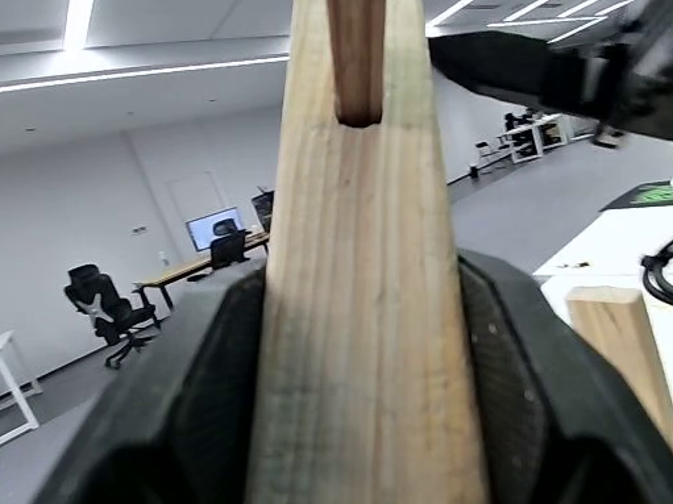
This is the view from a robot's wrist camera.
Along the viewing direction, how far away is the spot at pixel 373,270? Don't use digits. three inches
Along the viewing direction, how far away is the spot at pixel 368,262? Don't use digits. three inches
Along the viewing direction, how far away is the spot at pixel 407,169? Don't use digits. four inches
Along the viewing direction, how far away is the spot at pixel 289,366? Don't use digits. three inches
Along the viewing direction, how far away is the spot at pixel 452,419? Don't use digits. three inches
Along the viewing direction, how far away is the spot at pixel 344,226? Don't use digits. three inches
